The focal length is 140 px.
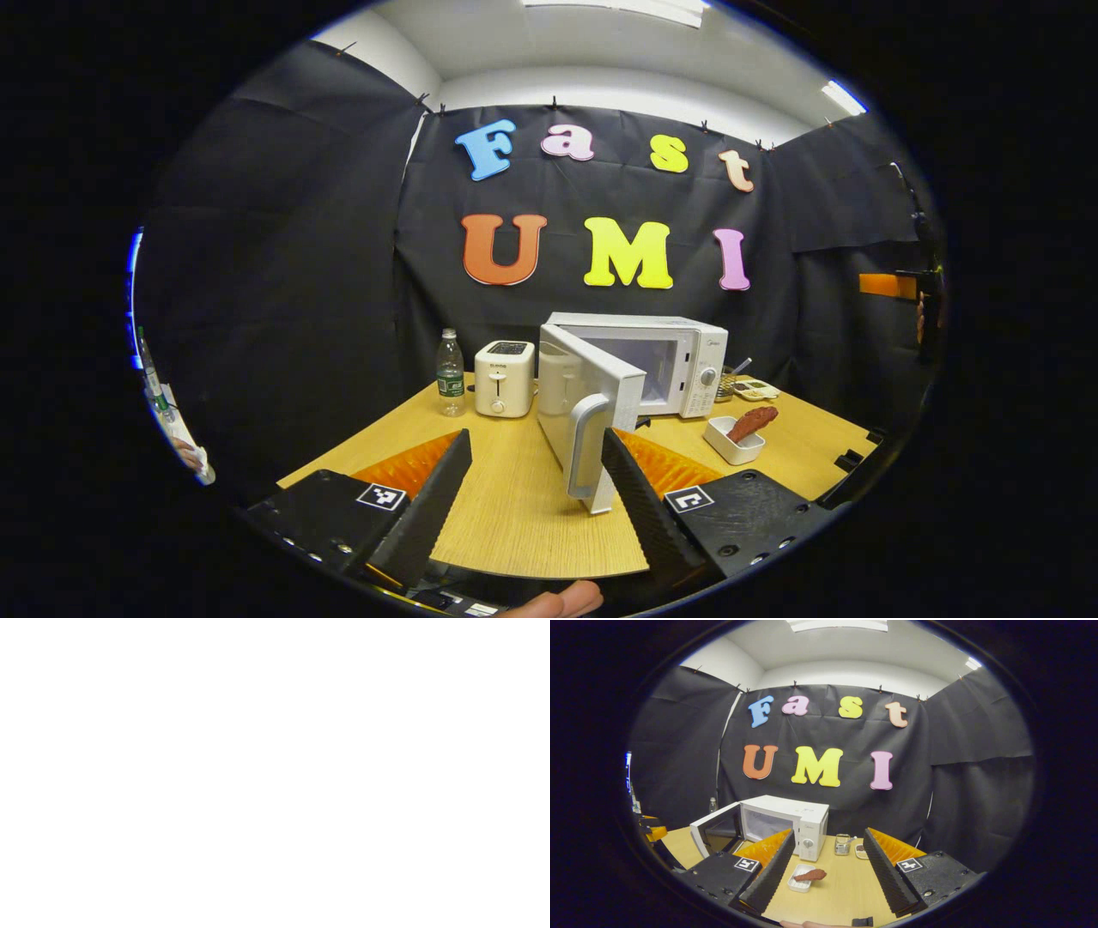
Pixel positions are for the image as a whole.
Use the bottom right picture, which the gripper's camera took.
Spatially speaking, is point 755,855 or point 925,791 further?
point 925,791

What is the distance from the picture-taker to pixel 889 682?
1.175 m

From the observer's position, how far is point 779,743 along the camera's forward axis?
1.010m

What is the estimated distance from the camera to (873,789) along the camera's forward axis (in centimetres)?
94.0

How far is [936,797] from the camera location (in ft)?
2.463

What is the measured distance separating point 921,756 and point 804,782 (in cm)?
94.6

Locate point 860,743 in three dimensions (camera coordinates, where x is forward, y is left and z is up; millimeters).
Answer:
(966, -258, 277)

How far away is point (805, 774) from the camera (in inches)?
39.30

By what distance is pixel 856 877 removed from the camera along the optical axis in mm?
396

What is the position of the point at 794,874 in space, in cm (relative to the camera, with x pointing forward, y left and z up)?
(37.9, 11.5, -41.4)

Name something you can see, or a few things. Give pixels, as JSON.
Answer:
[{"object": "table", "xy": [845, 894]}, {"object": "tray", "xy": [801, 884]}]

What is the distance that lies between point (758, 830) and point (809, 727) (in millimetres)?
891

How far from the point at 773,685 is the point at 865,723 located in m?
1.351

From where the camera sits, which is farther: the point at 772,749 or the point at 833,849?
the point at 772,749

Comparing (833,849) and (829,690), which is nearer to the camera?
(833,849)

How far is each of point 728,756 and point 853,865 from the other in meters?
1.295

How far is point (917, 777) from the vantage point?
877 mm

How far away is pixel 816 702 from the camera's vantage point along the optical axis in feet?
3.342
